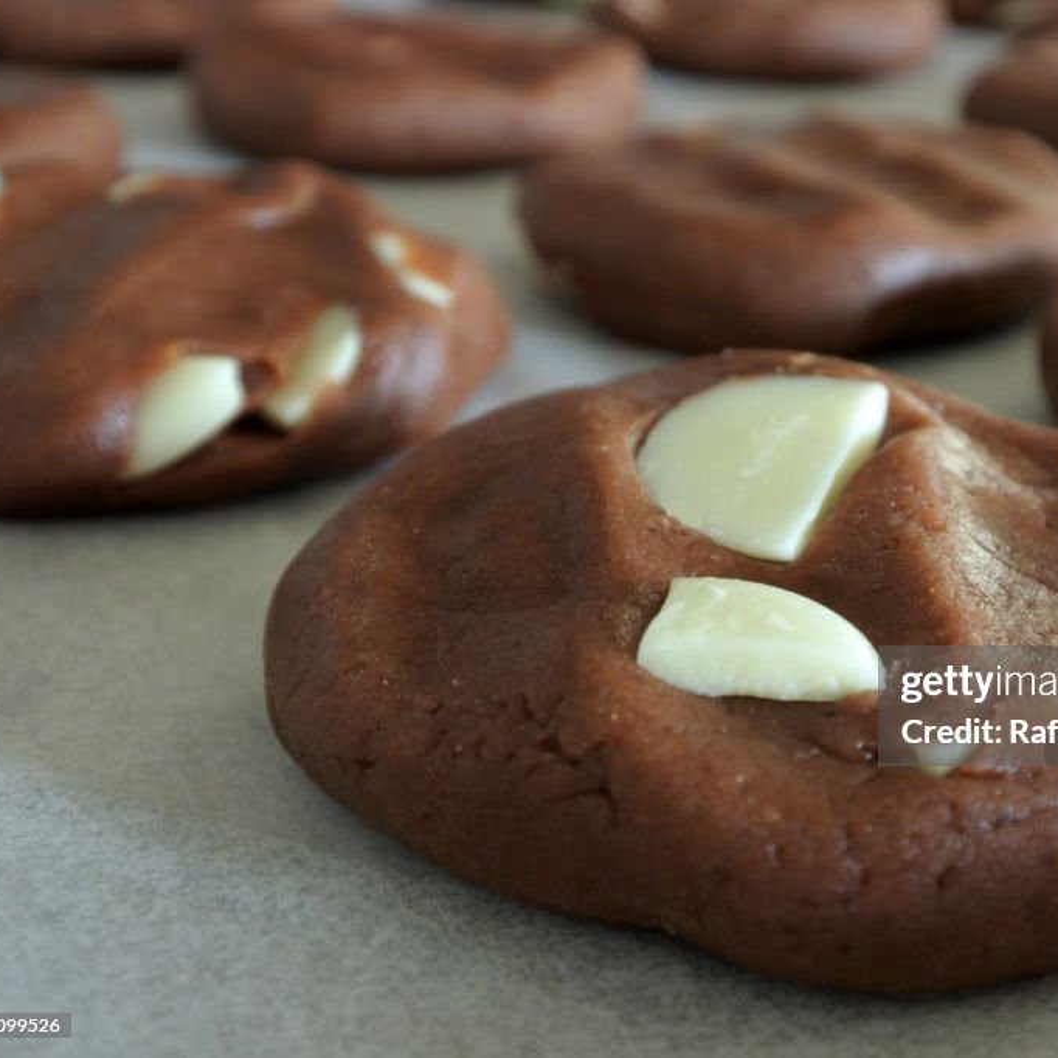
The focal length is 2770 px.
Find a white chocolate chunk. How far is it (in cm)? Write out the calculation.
Location: (764, 458)
Edges: (652, 497), (886, 413)
Apparent size = √((886 − 652)² + (497 − 413)²) = 249 px
True size ≈ 1.7 cm
Distance = focal length × true size / apparent size = 2770 × 1.7 / 249 = 18.9 cm
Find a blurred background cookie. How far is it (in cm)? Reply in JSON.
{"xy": [810, 230], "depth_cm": 25.5}
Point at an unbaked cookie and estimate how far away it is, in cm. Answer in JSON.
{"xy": [742, 670], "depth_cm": 17.2}
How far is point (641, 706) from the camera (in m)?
0.17
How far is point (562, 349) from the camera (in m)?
0.26
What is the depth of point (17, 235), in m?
0.24
